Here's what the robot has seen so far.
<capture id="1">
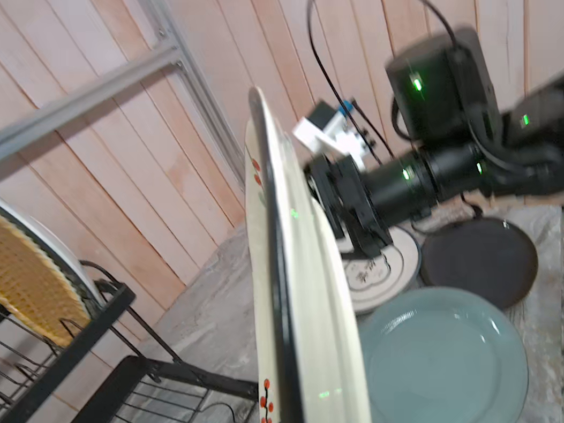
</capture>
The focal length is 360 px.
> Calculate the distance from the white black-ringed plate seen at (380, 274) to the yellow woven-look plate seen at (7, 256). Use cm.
47.0
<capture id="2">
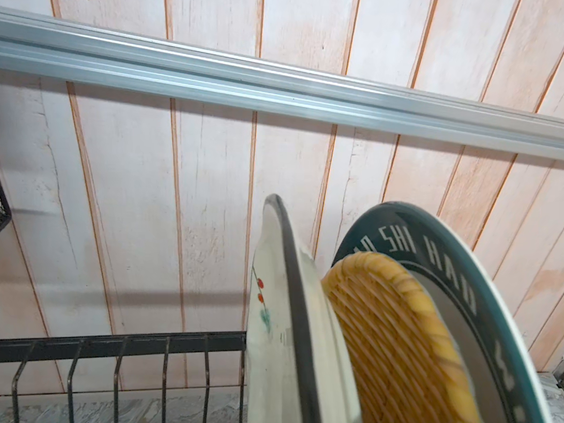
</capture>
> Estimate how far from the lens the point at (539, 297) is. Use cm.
46.8
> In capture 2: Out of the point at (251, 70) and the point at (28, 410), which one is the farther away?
point at (28, 410)
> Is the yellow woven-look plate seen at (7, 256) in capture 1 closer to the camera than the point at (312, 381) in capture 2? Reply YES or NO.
NO
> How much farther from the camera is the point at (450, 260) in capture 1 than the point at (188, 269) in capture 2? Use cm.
10.7
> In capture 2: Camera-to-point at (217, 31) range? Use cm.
31.4
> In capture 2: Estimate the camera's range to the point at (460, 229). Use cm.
40.9
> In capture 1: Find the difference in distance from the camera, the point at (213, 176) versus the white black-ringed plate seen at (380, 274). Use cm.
34.9
